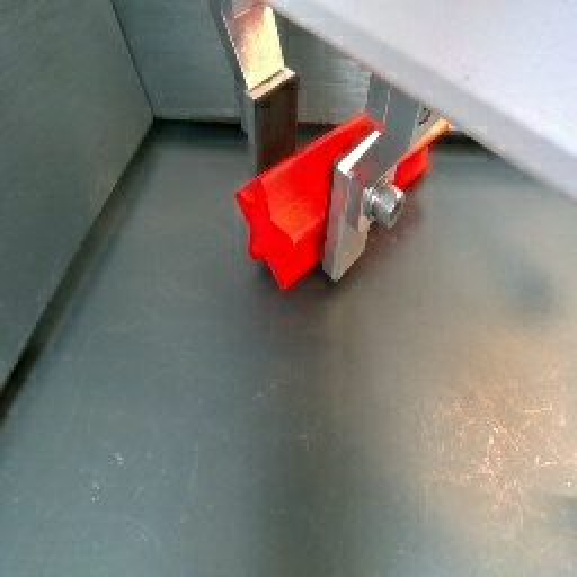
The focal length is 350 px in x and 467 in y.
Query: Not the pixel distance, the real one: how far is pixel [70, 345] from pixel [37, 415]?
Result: 2.2 centimetres.
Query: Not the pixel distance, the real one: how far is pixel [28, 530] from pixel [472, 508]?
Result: 12.8 centimetres.
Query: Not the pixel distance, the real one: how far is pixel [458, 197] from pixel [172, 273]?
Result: 14.1 centimetres.
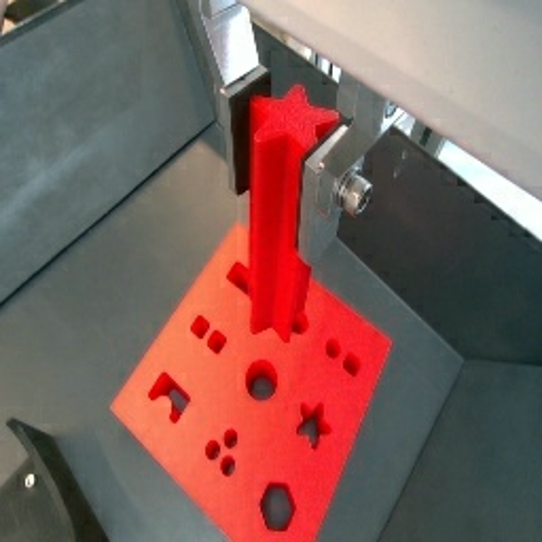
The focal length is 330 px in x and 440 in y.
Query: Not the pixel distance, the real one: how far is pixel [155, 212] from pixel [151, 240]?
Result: 3.9 centimetres.
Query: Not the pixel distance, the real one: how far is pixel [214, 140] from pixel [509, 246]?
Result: 44.5 centimetres.
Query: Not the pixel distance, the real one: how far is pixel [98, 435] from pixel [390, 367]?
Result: 36.9 centimetres.
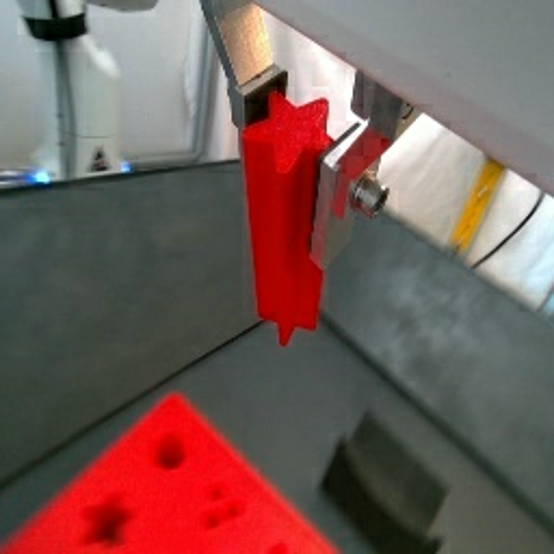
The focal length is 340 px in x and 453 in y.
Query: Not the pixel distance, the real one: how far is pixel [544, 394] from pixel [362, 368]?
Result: 26.4 centimetres.
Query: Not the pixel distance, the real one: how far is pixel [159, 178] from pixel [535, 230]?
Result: 64.1 centimetres.
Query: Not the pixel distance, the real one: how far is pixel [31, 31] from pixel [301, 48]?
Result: 53.6 centimetres.
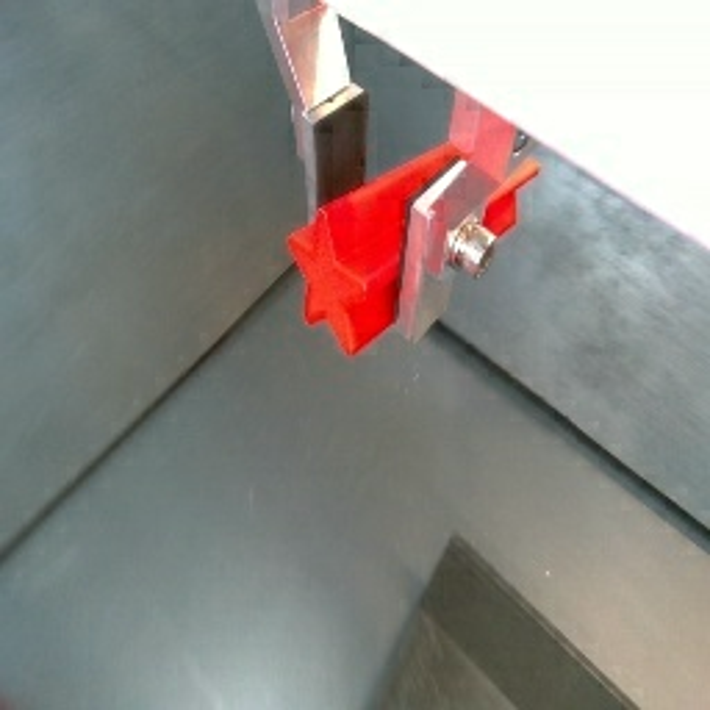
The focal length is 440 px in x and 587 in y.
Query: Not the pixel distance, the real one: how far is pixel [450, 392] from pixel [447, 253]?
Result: 22.8 centimetres.
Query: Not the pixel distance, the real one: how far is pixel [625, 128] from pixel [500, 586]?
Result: 21.3 centimetres.
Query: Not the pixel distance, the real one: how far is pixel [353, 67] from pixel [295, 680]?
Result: 35.8 centimetres.
